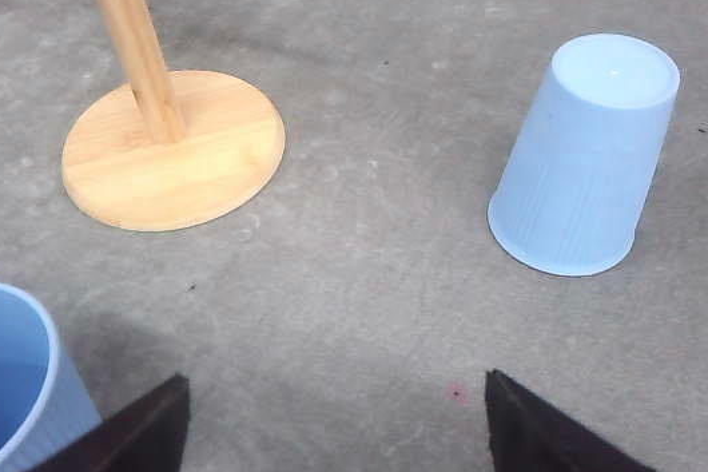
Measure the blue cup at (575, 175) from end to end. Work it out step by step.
Real size ~ 12.7 cm
Edge pixels: (546, 272), (617, 35)
Size in pixels = sqrt((617 - 546)**2 + (272 - 35)**2) = 247 px
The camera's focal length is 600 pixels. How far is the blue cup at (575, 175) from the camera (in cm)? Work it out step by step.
Depth = focal length * real size / size in pixels = 600 * 12.7 / 247 = 30.9 cm
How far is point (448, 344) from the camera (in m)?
0.320
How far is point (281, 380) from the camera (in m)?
0.312
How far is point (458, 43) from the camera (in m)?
0.486
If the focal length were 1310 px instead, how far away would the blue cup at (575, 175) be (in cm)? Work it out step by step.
Depth = focal length * real size / size in pixels = 1310 * 12.7 / 247 = 67.4 cm
